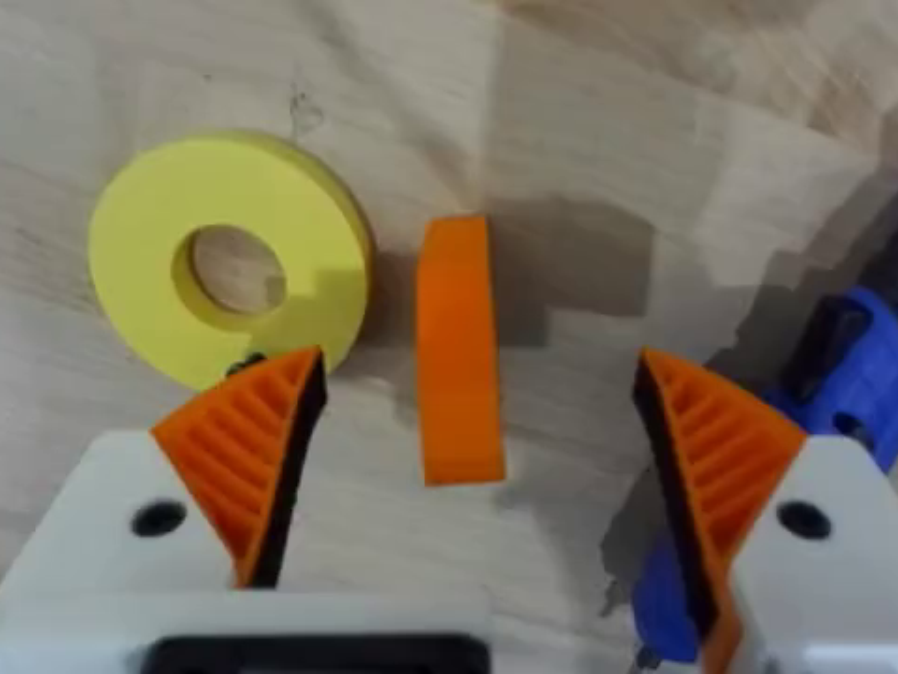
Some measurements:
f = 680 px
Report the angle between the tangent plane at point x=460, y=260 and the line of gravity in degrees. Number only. 7
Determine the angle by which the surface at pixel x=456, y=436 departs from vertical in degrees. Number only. 43
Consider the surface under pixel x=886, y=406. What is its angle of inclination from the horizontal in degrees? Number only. 6
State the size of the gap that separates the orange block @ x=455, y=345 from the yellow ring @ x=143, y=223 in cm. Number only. 2.0
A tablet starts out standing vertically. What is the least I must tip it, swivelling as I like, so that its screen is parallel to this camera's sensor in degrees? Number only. 63
